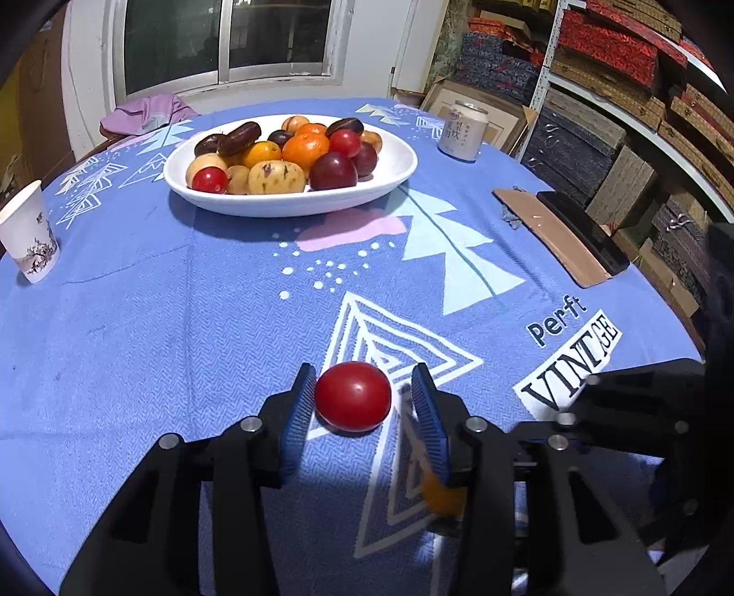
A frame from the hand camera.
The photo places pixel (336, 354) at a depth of 6 inches.
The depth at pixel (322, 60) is 42 inches.
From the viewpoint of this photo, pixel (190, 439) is 4 inches away.
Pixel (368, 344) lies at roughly 6 inches from the camera.
